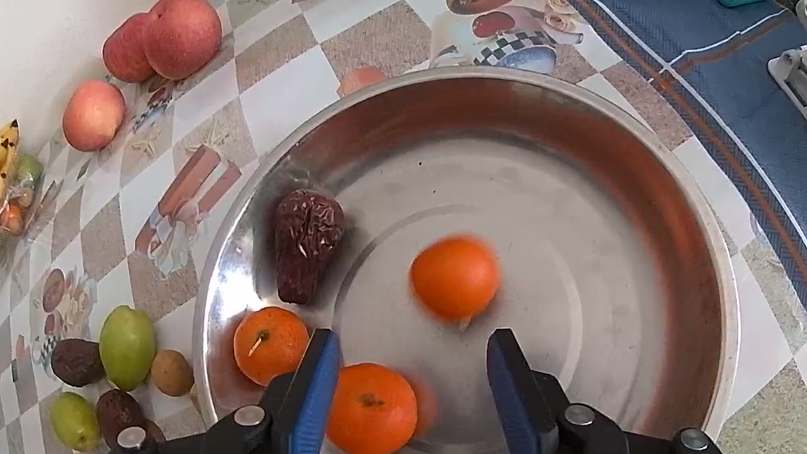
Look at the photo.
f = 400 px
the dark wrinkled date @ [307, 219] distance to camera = 176 millimetres
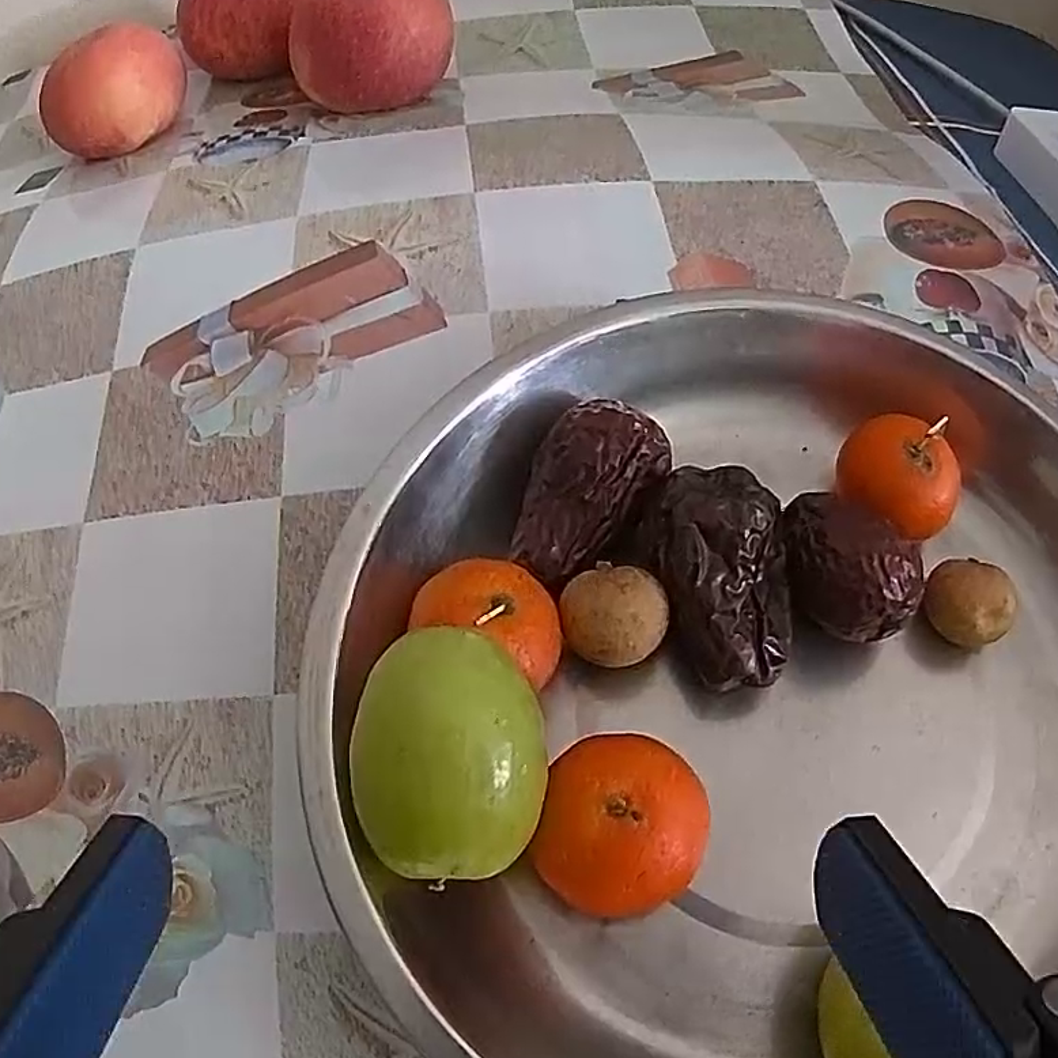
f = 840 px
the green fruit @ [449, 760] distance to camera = 147 millimetres
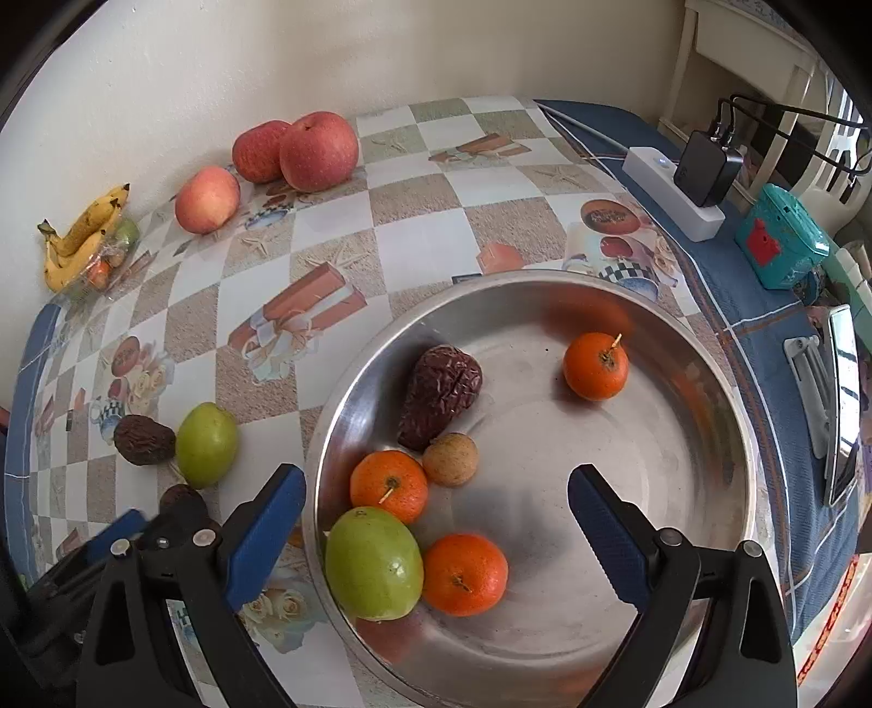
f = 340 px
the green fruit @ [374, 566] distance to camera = 102 millimetres
